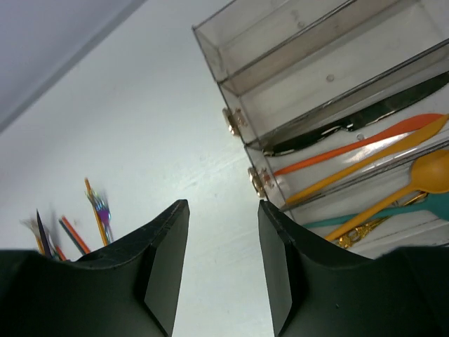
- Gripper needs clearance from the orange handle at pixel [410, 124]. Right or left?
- Left.
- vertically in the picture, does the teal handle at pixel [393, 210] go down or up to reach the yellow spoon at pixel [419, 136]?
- Up.
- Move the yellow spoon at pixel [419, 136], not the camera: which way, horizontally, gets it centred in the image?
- Left.
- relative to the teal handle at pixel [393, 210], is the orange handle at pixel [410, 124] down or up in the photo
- Up.
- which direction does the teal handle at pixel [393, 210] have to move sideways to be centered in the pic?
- Left.
